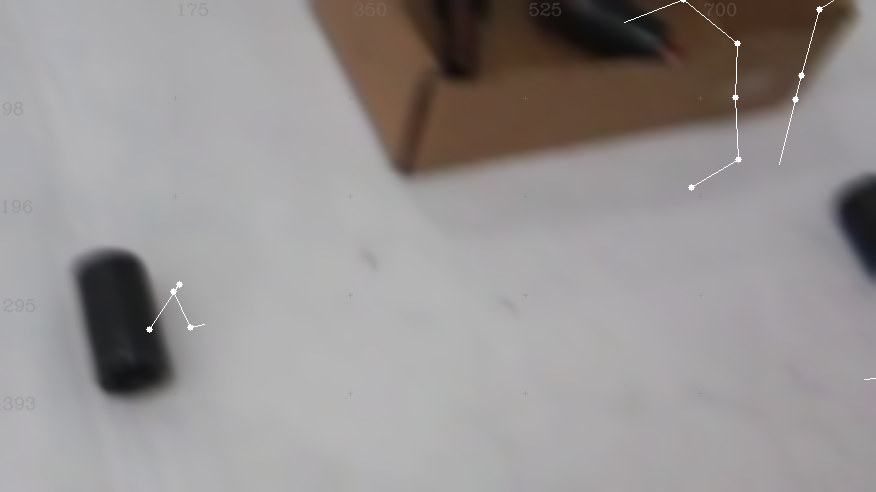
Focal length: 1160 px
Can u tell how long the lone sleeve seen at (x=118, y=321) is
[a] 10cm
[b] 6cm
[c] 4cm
c
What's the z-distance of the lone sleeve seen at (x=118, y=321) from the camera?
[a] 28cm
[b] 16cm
a
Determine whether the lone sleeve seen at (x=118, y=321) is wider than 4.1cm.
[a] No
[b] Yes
a
